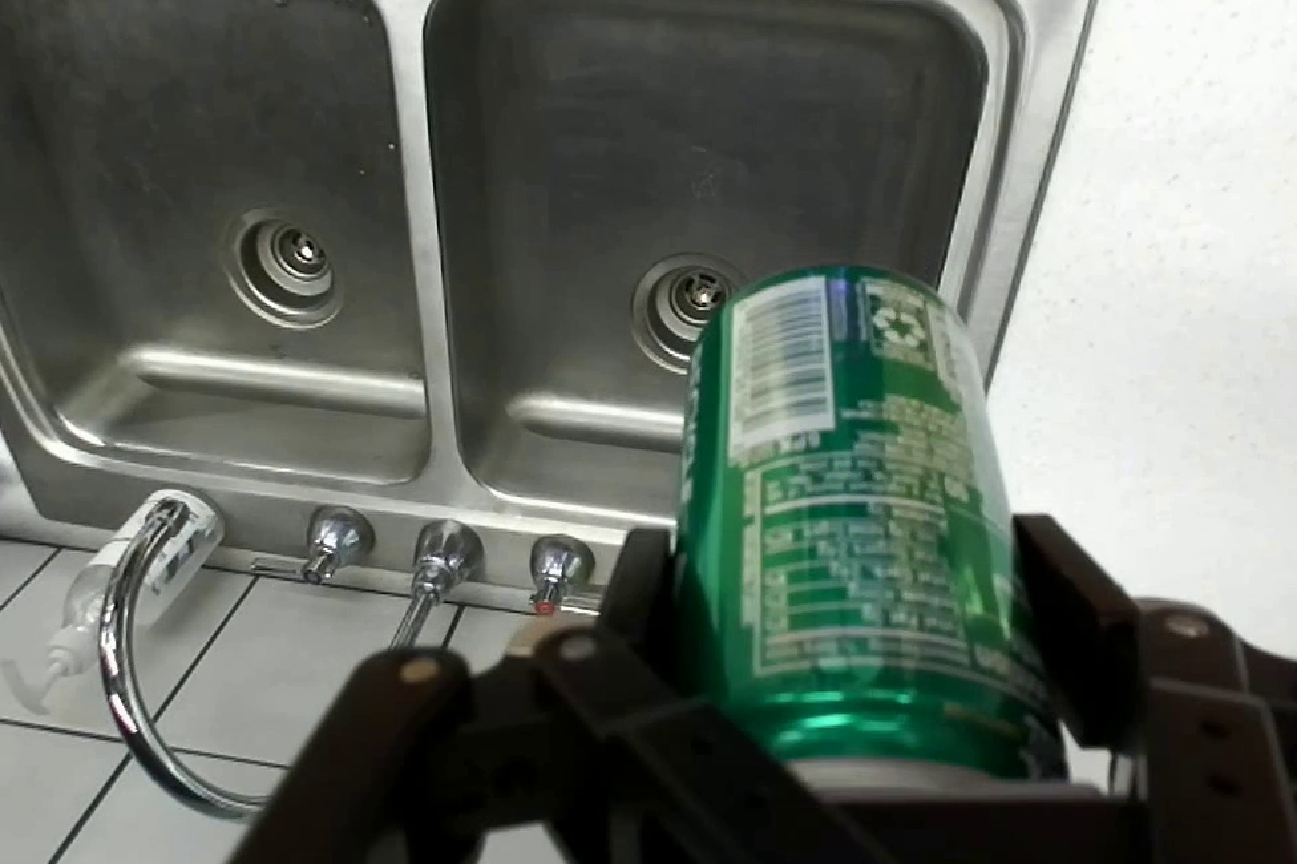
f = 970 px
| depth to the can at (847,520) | 136 millimetres |
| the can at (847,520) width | 53 millimetres |
